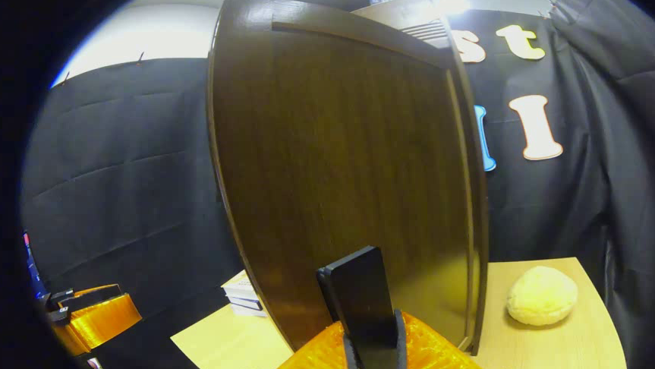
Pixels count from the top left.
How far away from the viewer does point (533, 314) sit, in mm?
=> about 162mm
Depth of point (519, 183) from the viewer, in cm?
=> about 48.4cm
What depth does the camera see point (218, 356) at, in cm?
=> about 24.6cm
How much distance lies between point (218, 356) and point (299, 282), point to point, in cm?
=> about 31.2cm
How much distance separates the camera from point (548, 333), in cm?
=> about 14.1cm
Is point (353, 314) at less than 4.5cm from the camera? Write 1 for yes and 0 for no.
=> 0
